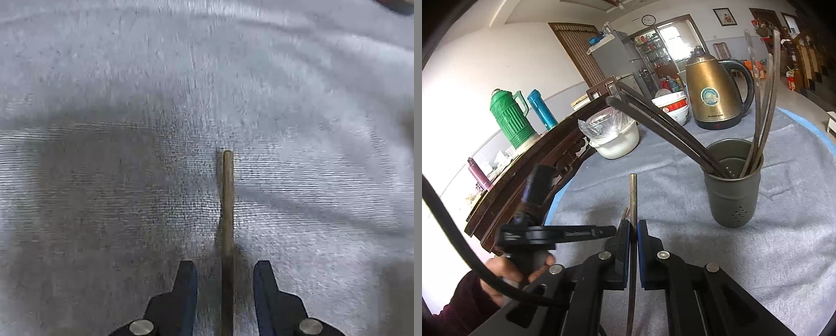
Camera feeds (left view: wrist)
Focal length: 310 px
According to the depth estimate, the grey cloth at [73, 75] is 17.0 cm from the camera.
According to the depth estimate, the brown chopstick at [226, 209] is 15.3 cm from the camera.
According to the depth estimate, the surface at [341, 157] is 18.4 cm from the camera.
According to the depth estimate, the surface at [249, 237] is 15.0 cm from the camera.
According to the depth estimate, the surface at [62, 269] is 12.6 cm from the camera.
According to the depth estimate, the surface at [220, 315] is 13.2 cm from the camera.
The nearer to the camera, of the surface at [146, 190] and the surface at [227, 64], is the surface at [146, 190].
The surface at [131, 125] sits 16.4 cm from the camera.
